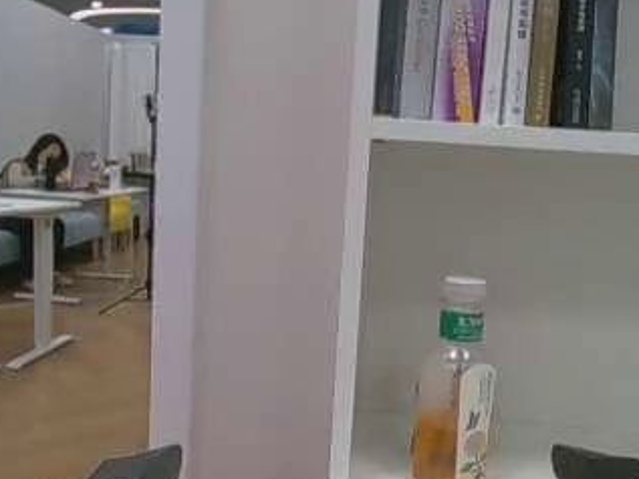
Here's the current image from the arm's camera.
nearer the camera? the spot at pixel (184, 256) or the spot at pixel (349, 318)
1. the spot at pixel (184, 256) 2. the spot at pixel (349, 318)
2
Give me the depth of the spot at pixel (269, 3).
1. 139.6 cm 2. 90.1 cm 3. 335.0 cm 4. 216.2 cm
2
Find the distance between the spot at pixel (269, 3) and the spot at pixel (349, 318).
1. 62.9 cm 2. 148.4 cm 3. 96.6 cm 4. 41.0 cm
4
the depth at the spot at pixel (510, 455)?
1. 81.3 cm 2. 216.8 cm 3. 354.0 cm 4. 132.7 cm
1
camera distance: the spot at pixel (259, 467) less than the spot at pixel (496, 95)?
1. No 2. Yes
1
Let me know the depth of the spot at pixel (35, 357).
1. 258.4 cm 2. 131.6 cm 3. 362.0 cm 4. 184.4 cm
3
